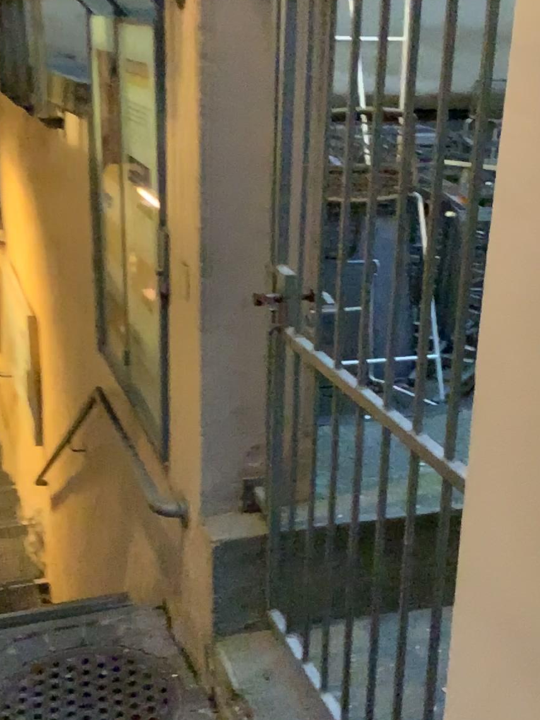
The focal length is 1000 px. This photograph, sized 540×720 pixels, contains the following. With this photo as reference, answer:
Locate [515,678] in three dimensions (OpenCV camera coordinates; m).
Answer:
(0.31, 0.40, 1.25)

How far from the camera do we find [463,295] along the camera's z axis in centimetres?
167

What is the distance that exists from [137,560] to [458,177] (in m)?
2.45

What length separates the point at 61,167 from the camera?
4518 millimetres

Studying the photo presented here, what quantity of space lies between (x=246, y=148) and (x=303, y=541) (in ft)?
3.50

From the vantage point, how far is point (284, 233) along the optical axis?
247cm

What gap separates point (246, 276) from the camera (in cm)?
255

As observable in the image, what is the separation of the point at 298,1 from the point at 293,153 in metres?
0.34

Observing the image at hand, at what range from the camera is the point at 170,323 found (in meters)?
2.87

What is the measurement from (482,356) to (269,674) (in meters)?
1.67

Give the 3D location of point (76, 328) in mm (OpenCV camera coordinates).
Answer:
(-894, -145, 4614)

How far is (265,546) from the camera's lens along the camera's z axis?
278 centimetres

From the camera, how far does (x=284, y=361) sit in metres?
2.68

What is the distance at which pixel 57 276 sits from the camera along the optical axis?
472 centimetres

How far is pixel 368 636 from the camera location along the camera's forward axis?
226cm

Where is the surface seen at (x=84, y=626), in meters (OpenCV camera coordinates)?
(-0.60, 0.86, 3.23)
